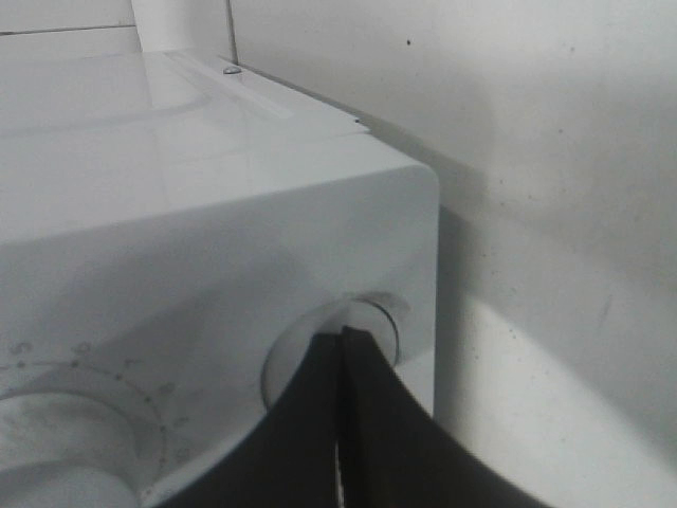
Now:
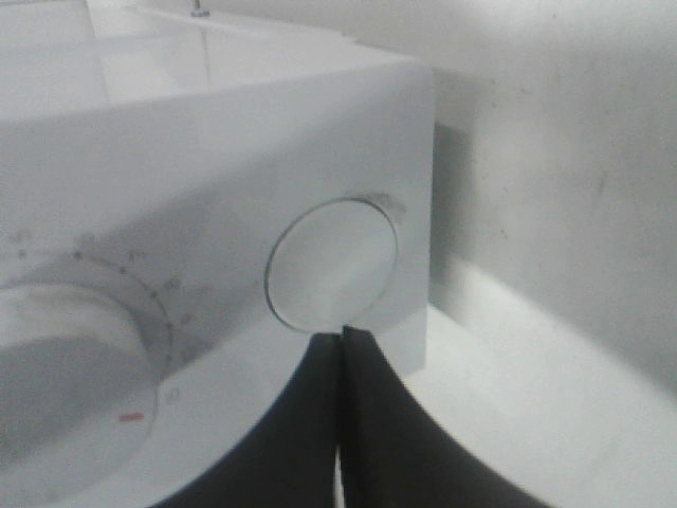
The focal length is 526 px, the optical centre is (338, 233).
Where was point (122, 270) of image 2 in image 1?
[116, 377]
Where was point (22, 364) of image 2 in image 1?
[10, 480]
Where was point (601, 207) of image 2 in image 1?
[607, 328]
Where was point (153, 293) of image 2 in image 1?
[148, 398]
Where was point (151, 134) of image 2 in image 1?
[148, 251]
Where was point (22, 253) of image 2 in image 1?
[22, 364]
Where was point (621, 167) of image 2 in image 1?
[625, 291]
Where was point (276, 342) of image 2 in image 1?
hidden
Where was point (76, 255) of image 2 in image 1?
[74, 364]
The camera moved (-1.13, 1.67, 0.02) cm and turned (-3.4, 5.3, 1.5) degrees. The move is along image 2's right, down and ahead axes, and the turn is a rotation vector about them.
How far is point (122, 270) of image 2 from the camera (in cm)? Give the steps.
In image 1: (116, 377)
Lens distortion: small
With the camera's turn undone = (116, 377) rotated by (3.4, -5.3, -1.5) degrees = (64, 356)
Disparity in y = 356 - 270 = 86 px
Pixels from centre = 356 - 233 = 123 px
Depth = (focal length * move down - pixels from centre * move ahead) / disparity = (526 * 1.67 - 123 * 0.02) / 86 = (878.42 - 2.46) / 86 = 875.96 / 86 = 10.2 cm
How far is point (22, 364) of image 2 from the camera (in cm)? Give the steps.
In image 1: (10, 480)
Lens distortion: small
With the camera's turn undone = (10, 480) rotated by (3.4, -5.3, -1.5) degrees = (-45, 467)
Disparity in y = 467 - 364 = 103 px
Pixels from centre = 467 - 233 = 234 px
Depth = (focal length * move down - pixels from centre * move ahead) / disparity = (526 * 1.67 - 234 * 0.02) / 103 = (878.42 - 4.68) / 103 = 873.74 / 103 = 8.5 cm
